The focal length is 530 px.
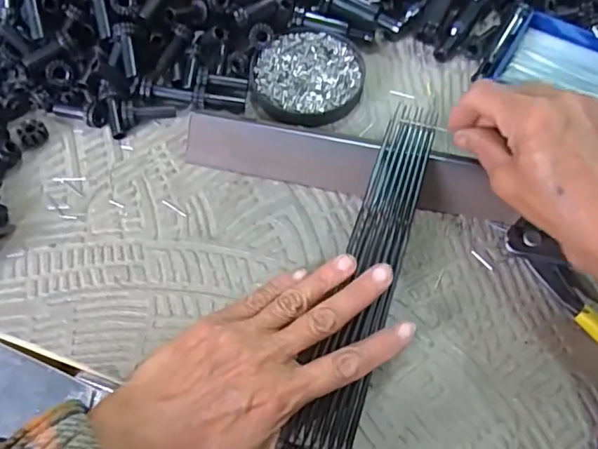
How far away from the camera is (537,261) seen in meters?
0.321

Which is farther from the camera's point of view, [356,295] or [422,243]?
[422,243]

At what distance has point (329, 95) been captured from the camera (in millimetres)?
396

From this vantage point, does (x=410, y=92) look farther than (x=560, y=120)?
Yes

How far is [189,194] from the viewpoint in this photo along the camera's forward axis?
0.361 meters

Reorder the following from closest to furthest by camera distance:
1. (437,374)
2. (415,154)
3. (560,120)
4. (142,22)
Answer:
1. (560,120)
2. (437,374)
3. (415,154)
4. (142,22)

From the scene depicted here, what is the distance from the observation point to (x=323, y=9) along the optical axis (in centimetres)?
41.4

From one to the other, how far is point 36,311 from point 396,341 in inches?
8.54

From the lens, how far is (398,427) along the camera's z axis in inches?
11.32

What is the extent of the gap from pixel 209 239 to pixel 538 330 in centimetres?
21.1

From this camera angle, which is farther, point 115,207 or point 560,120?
point 115,207

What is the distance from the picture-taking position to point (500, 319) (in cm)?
31.7

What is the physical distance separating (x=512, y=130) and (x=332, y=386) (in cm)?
16.6

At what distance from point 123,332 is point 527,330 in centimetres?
24.2

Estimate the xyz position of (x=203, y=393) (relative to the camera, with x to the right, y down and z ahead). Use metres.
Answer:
(-0.049, 0.086, 0.270)

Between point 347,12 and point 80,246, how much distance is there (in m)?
0.265

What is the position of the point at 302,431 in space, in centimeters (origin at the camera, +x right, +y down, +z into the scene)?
(0.2, 11.2, 28.4)

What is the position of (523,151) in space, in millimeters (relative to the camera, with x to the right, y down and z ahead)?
(117, -38, 275)

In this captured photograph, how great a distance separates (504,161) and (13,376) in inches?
45.88

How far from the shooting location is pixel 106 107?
0.382 meters

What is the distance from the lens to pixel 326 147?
1.182ft

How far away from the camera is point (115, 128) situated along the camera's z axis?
38.1cm

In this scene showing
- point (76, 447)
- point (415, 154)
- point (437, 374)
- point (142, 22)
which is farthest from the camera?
point (142, 22)
